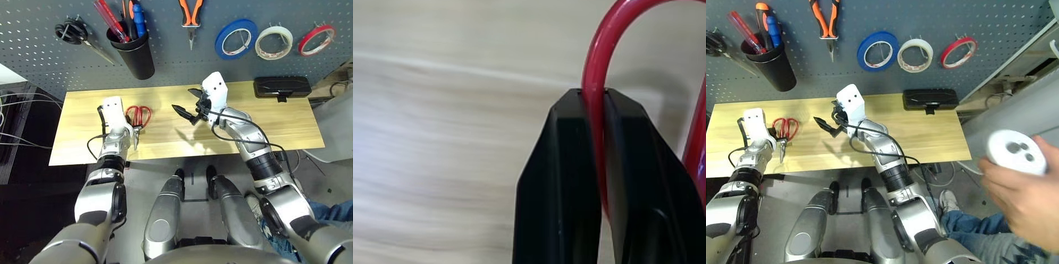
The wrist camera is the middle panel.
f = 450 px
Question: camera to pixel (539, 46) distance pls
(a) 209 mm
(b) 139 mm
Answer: (a) 209 mm

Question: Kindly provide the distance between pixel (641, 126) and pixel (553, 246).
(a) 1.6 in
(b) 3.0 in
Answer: (a) 1.6 in

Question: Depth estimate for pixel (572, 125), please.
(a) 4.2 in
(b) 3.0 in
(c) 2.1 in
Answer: (a) 4.2 in

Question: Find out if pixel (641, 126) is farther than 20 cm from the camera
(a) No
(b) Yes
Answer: (a) No

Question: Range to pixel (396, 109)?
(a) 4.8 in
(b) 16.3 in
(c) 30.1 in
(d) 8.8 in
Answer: (d) 8.8 in

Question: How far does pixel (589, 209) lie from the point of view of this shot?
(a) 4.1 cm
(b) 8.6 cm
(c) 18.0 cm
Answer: (b) 8.6 cm

